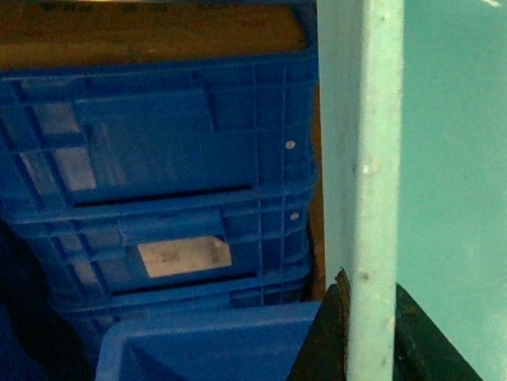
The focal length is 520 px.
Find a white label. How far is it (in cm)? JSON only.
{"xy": [182, 254], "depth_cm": 56.2}
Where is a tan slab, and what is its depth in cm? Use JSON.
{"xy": [125, 35], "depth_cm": 44.4}
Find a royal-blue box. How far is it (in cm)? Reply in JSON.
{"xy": [200, 380], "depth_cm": 45.4}
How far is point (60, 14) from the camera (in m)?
0.46
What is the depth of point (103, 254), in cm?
53.9
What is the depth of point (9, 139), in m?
0.43
